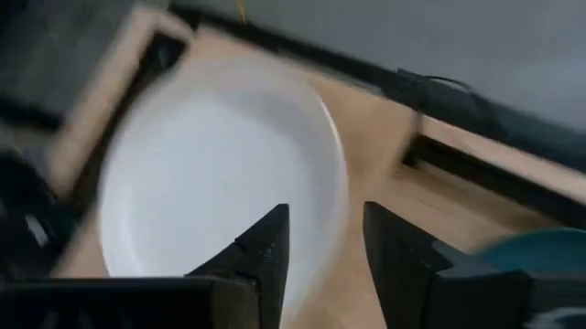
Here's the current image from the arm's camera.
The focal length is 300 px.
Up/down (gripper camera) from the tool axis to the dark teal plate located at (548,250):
Down
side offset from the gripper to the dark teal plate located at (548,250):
Right: 20.2 cm
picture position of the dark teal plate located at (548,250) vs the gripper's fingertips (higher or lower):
Lower
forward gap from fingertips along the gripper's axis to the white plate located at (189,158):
10.2 cm
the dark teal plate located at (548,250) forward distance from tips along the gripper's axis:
11.2 cm
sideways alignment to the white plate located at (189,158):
Left: 8.6 cm
